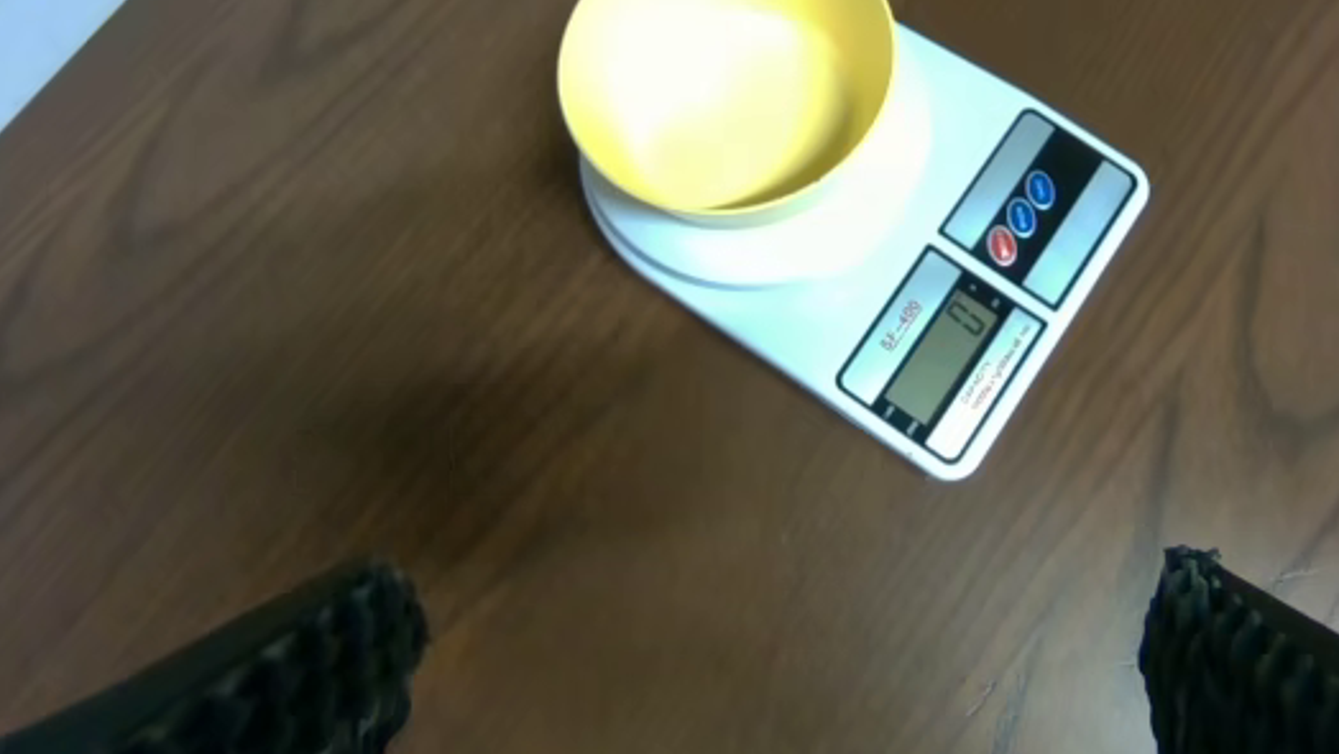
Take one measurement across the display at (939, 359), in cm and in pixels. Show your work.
Physical size ≈ 5.1 cm
Edge pixels: (906, 410), (978, 302)
Size in the image = √((978 - 906)² + (410 - 302)²) = 130 px
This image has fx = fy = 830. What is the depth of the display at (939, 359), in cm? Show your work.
Depth = focal length × physical size / size in the image = 830 × 5.1 / 130 = 32.6 cm
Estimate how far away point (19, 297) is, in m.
0.377
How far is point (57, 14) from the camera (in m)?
0.406
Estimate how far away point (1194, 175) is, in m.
0.350
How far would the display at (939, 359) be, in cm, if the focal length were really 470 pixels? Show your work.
Depth = focal length × physical size / size in the image = 470 × 5.1 / 130 = 18.4 cm
